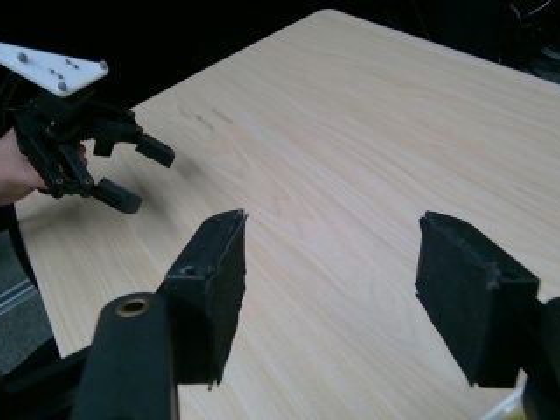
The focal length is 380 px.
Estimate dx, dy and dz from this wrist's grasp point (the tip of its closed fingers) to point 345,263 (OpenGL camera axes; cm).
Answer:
(4.6, -4.2, -23.1)

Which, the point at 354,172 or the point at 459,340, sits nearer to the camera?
the point at 459,340

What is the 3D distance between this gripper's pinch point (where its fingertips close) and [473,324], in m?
0.049

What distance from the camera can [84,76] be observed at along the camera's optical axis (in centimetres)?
34.2

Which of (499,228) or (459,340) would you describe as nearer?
(459,340)

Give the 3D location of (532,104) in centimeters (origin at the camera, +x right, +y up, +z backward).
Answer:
(29.2, 12.2, -42.4)

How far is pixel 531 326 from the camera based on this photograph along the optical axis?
0.066 m

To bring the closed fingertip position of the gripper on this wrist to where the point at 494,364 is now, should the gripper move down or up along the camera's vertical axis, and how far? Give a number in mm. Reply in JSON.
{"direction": "down", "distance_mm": 23}

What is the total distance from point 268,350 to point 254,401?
0.126 feet

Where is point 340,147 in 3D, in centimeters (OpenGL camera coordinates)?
(7.1, 7.3, -44.3)

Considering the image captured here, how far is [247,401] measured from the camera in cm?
28.6

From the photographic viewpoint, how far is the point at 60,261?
1.384 feet

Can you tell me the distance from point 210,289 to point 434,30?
63.61 inches

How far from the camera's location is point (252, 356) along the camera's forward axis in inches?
12.11

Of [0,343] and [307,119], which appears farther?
[0,343]

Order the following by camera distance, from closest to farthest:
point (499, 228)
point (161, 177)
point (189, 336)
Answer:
point (189, 336) < point (499, 228) < point (161, 177)

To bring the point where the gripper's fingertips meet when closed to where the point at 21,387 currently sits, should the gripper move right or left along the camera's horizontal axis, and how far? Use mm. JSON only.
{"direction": "left", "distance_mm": 53}

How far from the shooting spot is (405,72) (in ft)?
1.685

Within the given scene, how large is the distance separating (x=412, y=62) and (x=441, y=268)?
0.516 metres

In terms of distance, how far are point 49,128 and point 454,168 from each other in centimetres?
39.2

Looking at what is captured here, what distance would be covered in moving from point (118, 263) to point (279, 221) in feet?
0.571

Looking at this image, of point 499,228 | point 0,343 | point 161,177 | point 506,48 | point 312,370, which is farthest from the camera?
point 506,48

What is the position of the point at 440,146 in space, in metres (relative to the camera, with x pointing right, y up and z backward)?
(0.176, 0.070, -0.411)

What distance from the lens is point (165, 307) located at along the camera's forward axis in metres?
0.065

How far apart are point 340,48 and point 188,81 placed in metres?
0.249

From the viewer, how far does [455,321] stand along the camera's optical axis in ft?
0.259

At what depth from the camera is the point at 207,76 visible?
620mm
